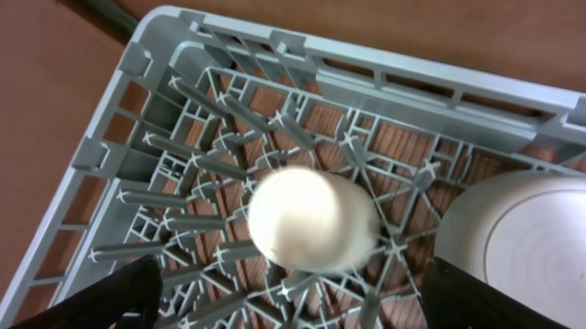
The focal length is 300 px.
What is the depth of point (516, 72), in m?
0.167
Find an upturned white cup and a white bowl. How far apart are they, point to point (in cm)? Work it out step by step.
Upturned white cup: at (311, 222), depth ~ 16.3 cm
White bowl: at (522, 238), depth ~ 14.8 cm
Difference across the image ~ 10.6 cm
Depth difference = 16.3 - 14.8 = 1.5 cm
Straight-line distance = sqrt(difference across the image**2 + depth difference**2) = sqrt(10.6**2 + 1.5**2) = 10.7 cm
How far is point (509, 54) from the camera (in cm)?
15.7
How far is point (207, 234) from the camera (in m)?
0.301
